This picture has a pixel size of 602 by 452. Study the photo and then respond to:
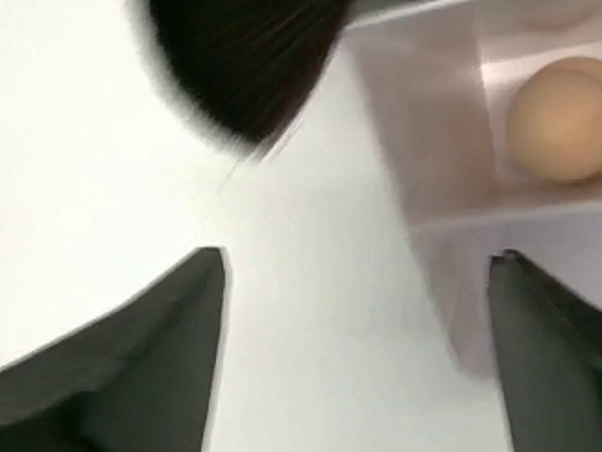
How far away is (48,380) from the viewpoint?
0.284ft

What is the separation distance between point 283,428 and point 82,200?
147mm

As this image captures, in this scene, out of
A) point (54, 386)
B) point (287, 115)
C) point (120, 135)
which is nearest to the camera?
point (54, 386)

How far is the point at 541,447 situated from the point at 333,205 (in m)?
0.208

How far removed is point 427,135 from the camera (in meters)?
0.204

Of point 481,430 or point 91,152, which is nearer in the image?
point 481,430

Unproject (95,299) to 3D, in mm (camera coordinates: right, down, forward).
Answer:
(-99, 35, 368)

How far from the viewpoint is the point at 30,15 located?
370 mm

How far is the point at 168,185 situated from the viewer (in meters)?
0.339

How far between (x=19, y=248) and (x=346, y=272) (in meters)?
0.187

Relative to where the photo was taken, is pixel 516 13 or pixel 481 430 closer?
pixel 516 13

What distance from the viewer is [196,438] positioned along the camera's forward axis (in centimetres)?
11.7

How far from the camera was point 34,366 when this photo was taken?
9.3 centimetres

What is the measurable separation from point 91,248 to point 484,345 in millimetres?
217

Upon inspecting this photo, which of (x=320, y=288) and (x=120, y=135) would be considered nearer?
(x=320, y=288)

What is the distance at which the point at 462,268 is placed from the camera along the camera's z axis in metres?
0.217

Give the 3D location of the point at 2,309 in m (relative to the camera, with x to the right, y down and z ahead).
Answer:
(-0.155, 0.042, 0.401)

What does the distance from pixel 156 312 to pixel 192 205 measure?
0.225 m

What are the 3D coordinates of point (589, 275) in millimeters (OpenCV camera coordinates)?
(102, 18, 250)

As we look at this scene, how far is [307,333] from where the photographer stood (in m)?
0.311

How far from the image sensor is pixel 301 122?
0.301m

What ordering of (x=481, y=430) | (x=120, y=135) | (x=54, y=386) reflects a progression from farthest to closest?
(x=120, y=135), (x=481, y=430), (x=54, y=386)

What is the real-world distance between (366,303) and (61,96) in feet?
0.610
